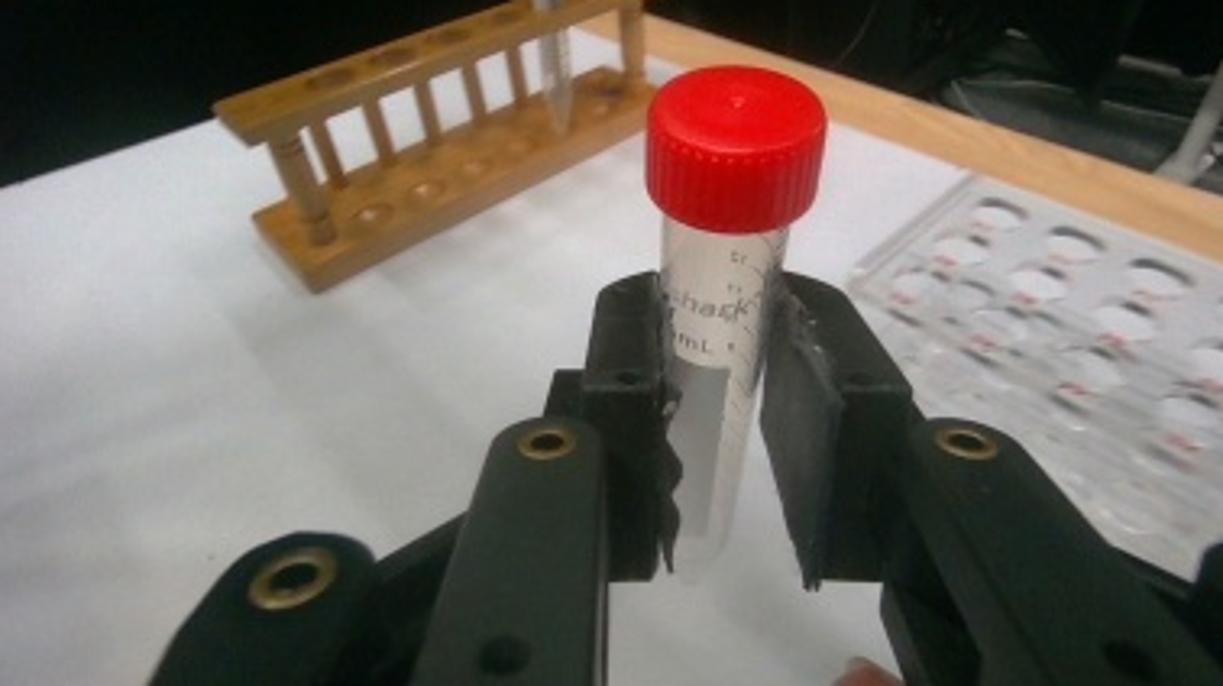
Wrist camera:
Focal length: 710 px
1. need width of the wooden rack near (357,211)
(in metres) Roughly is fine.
0.09 m
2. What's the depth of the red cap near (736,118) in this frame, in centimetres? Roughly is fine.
7 cm
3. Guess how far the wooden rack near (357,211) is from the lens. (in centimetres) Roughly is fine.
35 cm
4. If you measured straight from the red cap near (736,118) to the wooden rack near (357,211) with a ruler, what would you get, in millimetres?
326 mm
